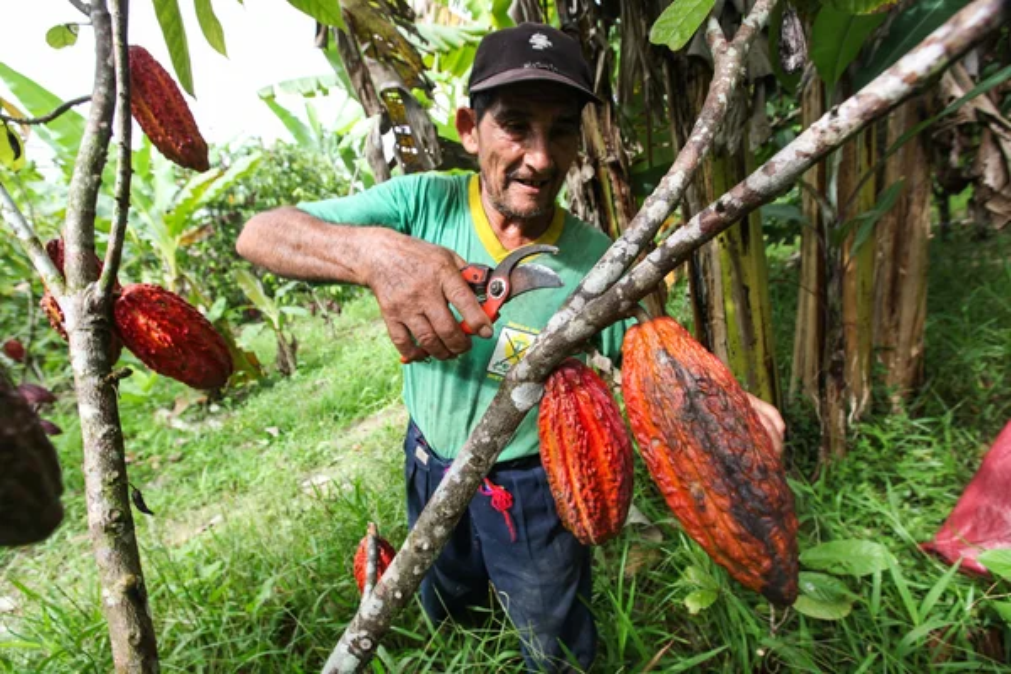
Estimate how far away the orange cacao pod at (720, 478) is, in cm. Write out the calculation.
Edge pixels: (645, 320), (787, 606)
Real size ≈ 32.7 cm
Apparent size = √((787 − 645)² + (606 − 320)²) = 319 px
Focal length ≈ 540 px
Depth = focal length × real size ÷ apparent size = 540 × 32.7 ÷ 319 = 55.4 cm
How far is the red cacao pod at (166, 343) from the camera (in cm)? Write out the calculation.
Edge pixels: (116, 298), (228, 379)
Real size ≈ 22.2 cm
Apparent size = √((228 − 116)² + (379 − 298)²) = 138 px
Depth = focal length × real size ÷ apparent size = 540 × 22.2 ÷ 138 = 86.9 cm
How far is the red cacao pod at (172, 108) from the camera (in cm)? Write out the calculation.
Edge pixels: (129, 45), (199, 172)
Real size ≈ 27.5 cm
Apparent size = √((199 − 129)² + (172 − 45)²) = 145 px
Depth = focal length × real size ÷ apparent size = 540 × 27.5 ÷ 145 = 102.4 cm
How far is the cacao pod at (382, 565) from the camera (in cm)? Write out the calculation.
Edge pixels: (387, 540), (357, 589)
Real size ≈ 14.7 cm
Apparent size = √((387 − 357)² + (589 − 540)²) = 57 px
Depth = focal length × real size ÷ apparent size = 540 × 14.7 ÷ 57 = 139.3 cm
